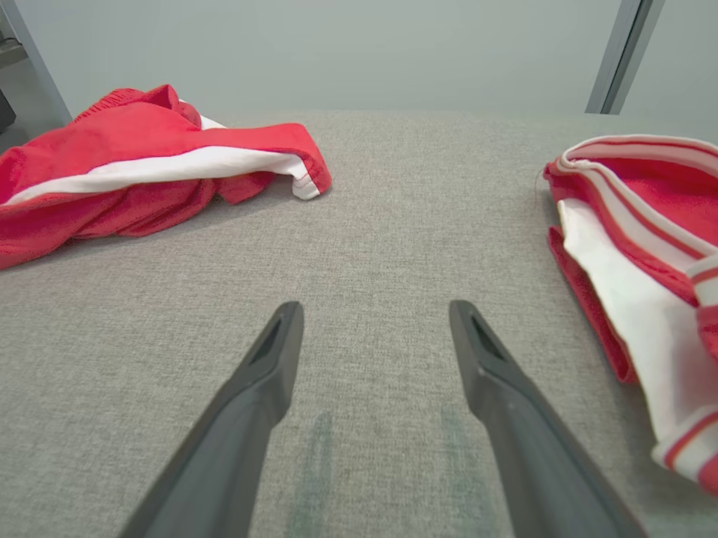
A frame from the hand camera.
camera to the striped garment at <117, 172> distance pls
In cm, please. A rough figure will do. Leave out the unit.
20
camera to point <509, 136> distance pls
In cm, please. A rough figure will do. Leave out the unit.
31
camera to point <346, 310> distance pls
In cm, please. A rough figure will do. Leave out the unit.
17
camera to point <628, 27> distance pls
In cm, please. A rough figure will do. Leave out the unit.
53
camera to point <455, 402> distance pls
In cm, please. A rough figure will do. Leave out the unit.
14
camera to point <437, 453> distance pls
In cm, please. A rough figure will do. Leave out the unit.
12
